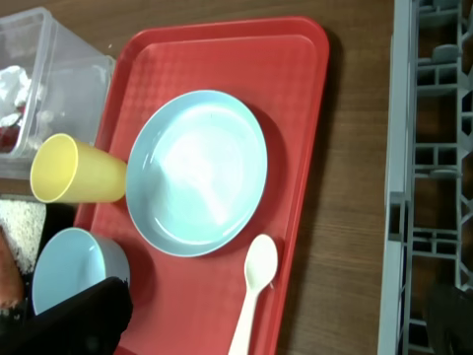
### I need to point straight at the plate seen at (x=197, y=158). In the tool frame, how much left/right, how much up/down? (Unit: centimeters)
The alignment correction needed for the plate seen at (x=197, y=158) in the gripper's own frame is 9 centimetres left and 6 centimetres down.

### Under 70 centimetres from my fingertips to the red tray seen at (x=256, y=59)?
Yes

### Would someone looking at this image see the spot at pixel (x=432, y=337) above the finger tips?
No.

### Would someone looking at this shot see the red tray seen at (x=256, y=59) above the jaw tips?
Yes.

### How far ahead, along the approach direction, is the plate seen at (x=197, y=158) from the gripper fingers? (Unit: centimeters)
27 centimetres ahead.

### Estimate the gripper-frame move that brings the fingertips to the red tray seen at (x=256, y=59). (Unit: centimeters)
Move the gripper 2 centimetres left, 4 centimetres up and 32 centimetres forward.

